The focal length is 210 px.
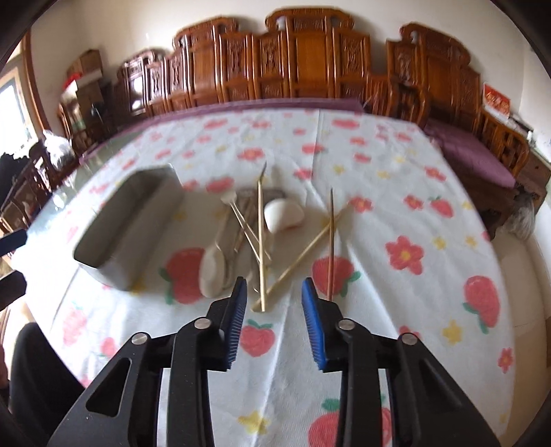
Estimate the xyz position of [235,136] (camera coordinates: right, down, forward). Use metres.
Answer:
(-0.096, -0.237, 0.482)

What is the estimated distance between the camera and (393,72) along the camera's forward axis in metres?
0.81

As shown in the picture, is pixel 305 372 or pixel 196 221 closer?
pixel 305 372

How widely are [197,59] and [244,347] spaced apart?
161.3cm

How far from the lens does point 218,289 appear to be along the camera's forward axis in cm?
21.8

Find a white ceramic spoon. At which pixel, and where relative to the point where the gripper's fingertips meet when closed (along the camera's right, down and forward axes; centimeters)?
(284,215), offset (1.1, -5.7, 12.4)

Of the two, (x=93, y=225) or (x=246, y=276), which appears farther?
(x=93, y=225)

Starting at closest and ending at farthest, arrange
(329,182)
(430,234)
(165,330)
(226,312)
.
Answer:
(226,312)
(165,330)
(430,234)
(329,182)

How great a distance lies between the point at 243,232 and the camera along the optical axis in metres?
0.27

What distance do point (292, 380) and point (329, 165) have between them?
13.15 inches

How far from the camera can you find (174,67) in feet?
3.48

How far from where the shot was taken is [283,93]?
1.08 metres

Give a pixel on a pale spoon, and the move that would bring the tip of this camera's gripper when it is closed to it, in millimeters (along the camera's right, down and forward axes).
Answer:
(212, 268), offset (-68, 3, 91)

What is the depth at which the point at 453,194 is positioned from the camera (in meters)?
0.29

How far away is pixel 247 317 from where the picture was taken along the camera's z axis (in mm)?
197

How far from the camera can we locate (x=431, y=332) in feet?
0.52

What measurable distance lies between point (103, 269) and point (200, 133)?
0.48m

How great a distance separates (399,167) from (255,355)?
0.39 meters

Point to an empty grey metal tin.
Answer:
[131,220]

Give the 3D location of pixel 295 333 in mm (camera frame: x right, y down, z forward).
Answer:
(20, 95, 182)
